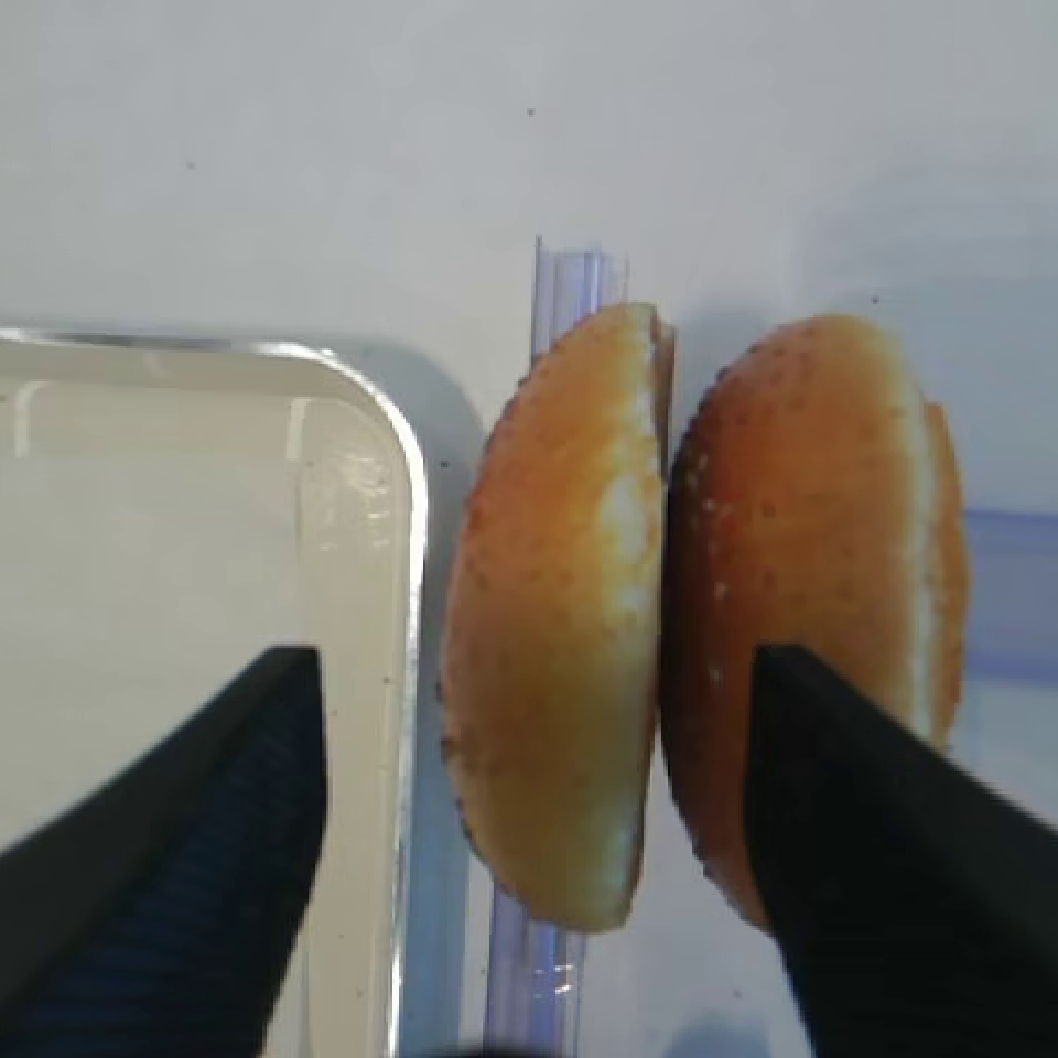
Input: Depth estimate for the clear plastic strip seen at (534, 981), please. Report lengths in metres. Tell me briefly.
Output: Maybe 0.242 m.
